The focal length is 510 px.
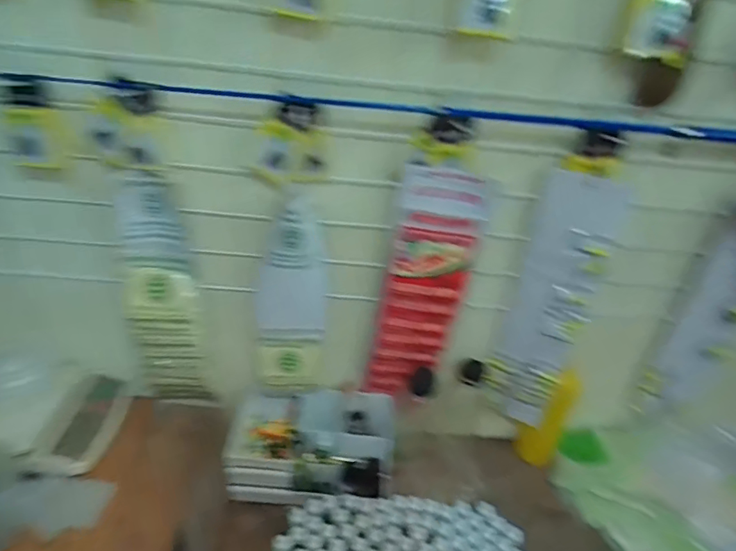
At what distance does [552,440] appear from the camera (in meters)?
0.800

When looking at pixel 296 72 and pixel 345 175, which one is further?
pixel 345 175

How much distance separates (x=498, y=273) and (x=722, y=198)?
0.276 meters

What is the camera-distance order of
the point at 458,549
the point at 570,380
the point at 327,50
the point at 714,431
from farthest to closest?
1. the point at 714,431
2. the point at 570,380
3. the point at 458,549
4. the point at 327,50

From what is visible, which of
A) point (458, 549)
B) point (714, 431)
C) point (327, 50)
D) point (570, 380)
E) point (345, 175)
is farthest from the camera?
point (714, 431)

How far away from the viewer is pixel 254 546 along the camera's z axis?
0.697 m

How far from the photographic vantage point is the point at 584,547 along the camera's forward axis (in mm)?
738

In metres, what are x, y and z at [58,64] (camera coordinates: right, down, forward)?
(-0.311, -0.213, 0.517)

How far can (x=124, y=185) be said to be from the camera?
1.951 ft

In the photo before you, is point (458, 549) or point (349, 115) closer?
point (349, 115)

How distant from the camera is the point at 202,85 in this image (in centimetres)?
54.1

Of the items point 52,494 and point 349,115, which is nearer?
point 349,115

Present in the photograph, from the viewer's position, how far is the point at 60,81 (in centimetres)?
52.6

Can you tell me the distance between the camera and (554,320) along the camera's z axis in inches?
27.38

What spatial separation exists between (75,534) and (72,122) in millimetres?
469

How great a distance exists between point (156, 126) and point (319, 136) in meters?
0.178

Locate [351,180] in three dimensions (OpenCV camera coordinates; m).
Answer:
(-0.019, -0.112, 0.609)

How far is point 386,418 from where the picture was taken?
803 millimetres

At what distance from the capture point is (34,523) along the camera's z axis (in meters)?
0.610

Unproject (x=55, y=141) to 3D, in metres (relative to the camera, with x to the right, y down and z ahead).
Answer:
(-0.340, -0.145, 0.558)

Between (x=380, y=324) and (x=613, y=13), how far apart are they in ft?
1.476

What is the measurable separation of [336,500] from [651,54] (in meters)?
0.667

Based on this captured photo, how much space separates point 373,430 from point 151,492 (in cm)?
32.4
